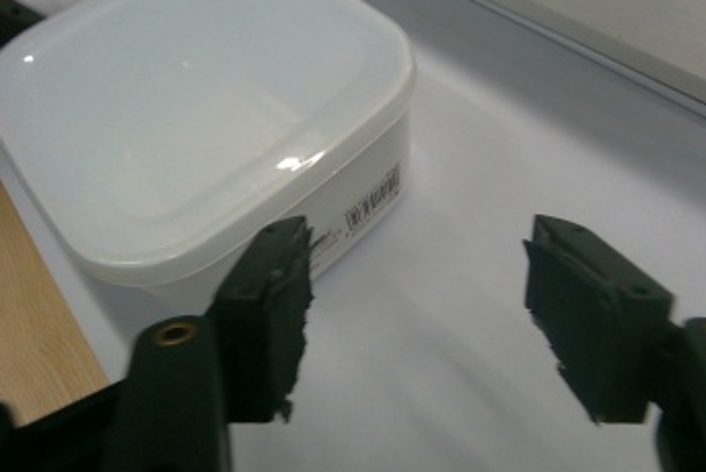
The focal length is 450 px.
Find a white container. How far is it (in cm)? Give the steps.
Location: (196, 102)
Endpoints: (46, 214), (402, 36)
Size in pixels = √((402 - 46)² + (214 - 36)²) = 398 px
Actual size ≈ 11.5 cm
Depth = focal length × actual size / size in pixels = 450 × 11.5 / 398 = 13.0 cm
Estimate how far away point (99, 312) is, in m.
0.172
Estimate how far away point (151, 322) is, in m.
0.168
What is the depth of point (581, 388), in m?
0.074
